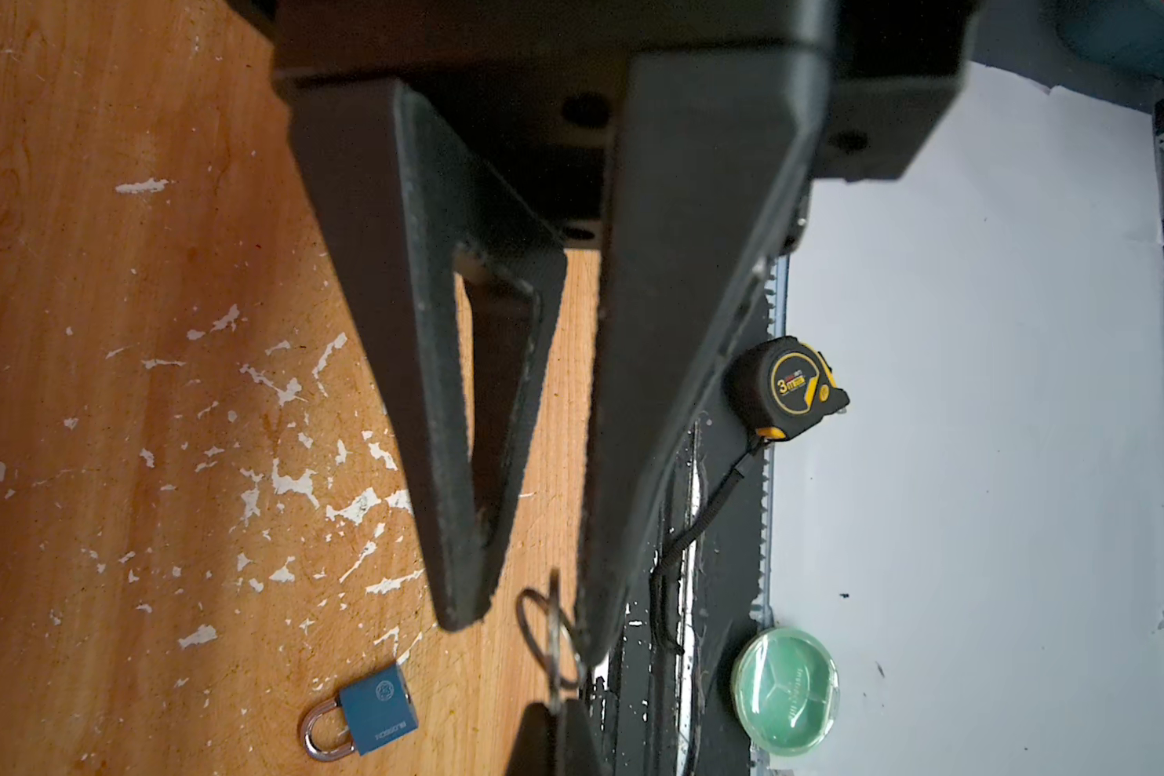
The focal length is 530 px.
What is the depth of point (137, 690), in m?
0.298
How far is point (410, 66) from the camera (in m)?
0.066
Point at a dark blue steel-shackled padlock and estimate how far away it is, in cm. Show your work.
Pixel: (373, 704)
Edges: (304, 745), (408, 695)
Span in the image = √((408 − 304)² + (745 − 695)²) = 115 px
Actual span ≈ 6.8 cm
Depth = focal length × actual span / span in the image = 530 × 6.8 / 115 = 31.3 cm
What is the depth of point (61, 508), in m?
0.299
